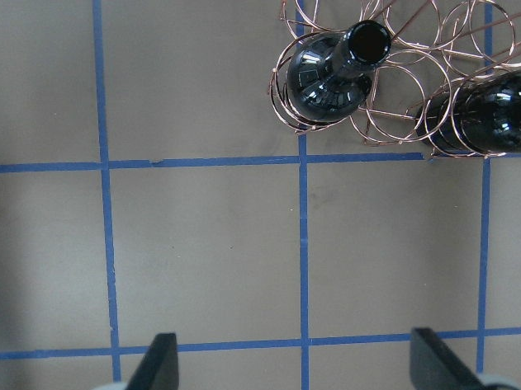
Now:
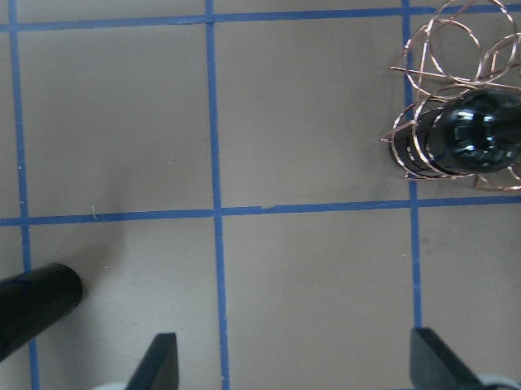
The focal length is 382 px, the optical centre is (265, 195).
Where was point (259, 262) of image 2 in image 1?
[148, 216]
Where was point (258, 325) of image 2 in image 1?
[147, 278]
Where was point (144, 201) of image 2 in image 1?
[27, 153]
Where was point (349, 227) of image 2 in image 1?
[238, 182]
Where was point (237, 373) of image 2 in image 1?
[126, 324]
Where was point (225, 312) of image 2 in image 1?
[114, 265]
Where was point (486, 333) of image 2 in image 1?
[371, 286]
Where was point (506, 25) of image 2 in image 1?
out of view
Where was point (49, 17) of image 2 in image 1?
out of view
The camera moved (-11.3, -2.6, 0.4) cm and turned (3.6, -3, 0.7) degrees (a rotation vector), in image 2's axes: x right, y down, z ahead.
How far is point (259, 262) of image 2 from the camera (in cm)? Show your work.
In image 1: (148, 216)
Lens distortion: small
Without the rotation = (148, 216) rotated by (-3.6, 3, -0.7) degrees = (169, 241)
Disparity in x = 169 − 259 = -90 px
Pixels from centre = 169 − 265 = -96 px
Depth = (focal length × move right − pixels from centre × move ahead) ÷ disparity = (382 × (-11.3) − (-96) × 0.4) ÷ (-90) = (-4316.6 − (-38.4)) ÷ (-90) = -4278.2 ÷ (-90) = 47.5 cm
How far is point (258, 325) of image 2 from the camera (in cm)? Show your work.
In image 1: (147, 278)
Lens distortion: small
Without the rotation = (147, 278) rotated by (-3.6, 3, -0.7) degrees = (168, 303)
Disparity in x = 168 − 258 = -90 px
Pixels from centre = 168 − 265 = -97 px
Depth = (focal length × move right − pixels from centre × move ahead) ÷ disparity = (382 × (-11.3) − (-97) × 0.4) ÷ (-90) = (-4316.6 − (-38.8)) ÷ (-90) = -4277.8 ÷ (-90) = 47.5 cm
